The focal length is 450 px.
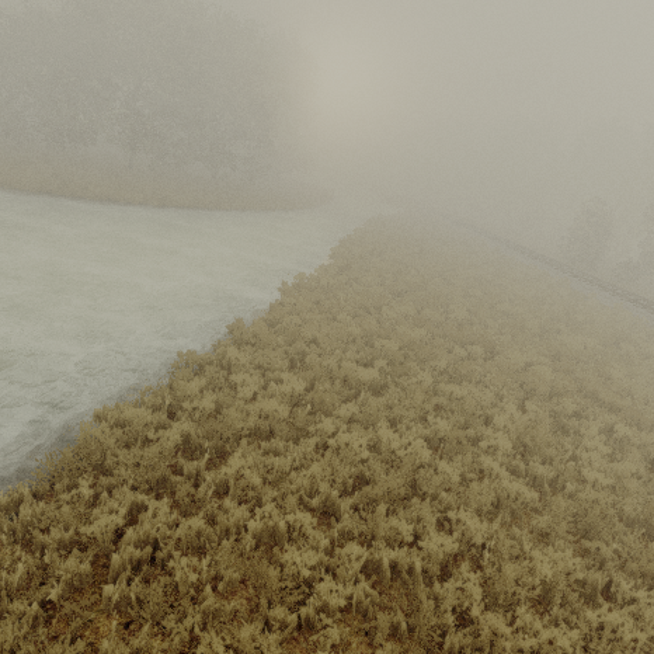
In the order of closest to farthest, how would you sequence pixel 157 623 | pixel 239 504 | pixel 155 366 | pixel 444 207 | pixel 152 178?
pixel 157 623, pixel 239 504, pixel 155 366, pixel 152 178, pixel 444 207

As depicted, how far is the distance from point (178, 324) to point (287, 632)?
29.8 ft

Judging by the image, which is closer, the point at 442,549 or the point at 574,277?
the point at 442,549

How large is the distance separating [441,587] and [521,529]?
192 centimetres

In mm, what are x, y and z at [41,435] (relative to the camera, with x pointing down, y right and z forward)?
(1638, -4410, 7737)

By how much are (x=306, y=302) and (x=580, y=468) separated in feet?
28.0

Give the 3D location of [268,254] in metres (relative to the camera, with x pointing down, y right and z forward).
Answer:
(-3.64, -2.77, 22.19)

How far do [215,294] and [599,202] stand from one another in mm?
33091

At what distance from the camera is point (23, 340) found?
10.8 m

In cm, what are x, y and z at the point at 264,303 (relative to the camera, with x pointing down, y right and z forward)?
(-83, -199, 1506)

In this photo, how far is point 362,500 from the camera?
6801 mm

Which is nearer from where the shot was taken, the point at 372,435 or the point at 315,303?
the point at 372,435

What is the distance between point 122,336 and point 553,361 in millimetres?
12463

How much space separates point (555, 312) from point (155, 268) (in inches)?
659

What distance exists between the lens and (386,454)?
26.3 feet

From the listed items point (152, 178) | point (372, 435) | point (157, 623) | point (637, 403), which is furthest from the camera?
point (152, 178)

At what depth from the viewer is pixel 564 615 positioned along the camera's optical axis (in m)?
5.65

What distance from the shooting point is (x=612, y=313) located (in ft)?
68.9

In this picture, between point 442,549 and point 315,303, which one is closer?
point 442,549
